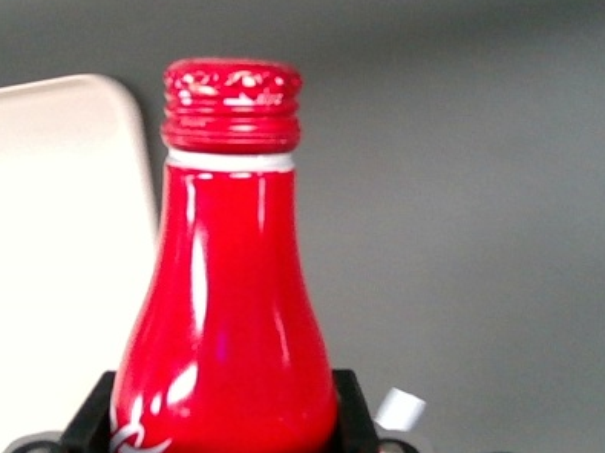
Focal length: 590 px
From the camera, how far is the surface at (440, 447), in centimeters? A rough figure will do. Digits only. 42
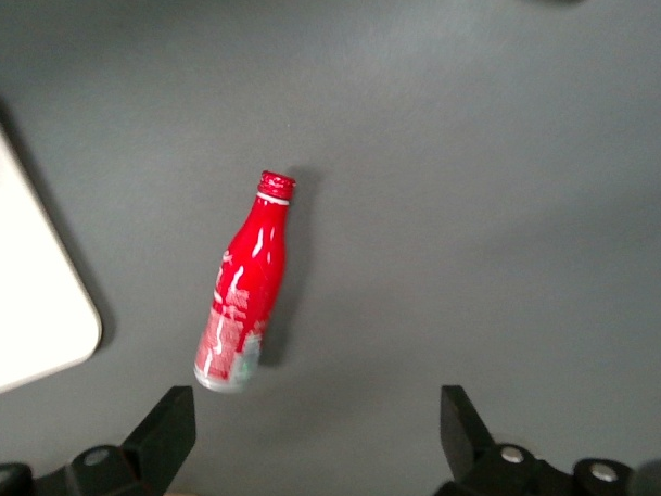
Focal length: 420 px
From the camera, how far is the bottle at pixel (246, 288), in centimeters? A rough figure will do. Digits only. 32
